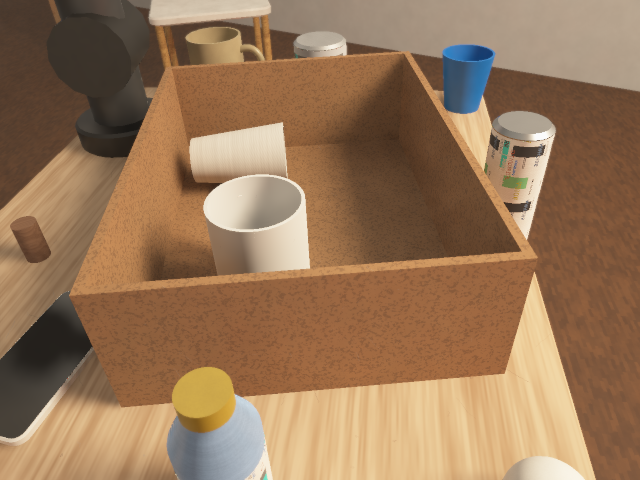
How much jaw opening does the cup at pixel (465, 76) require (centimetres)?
6.1 cm
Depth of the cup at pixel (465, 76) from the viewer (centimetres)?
73.7 cm
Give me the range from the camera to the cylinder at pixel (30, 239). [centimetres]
52.7 cm
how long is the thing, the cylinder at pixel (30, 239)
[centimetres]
4.7 cm
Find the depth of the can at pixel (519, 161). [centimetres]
45.5 cm
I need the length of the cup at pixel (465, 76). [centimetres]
10.3 cm
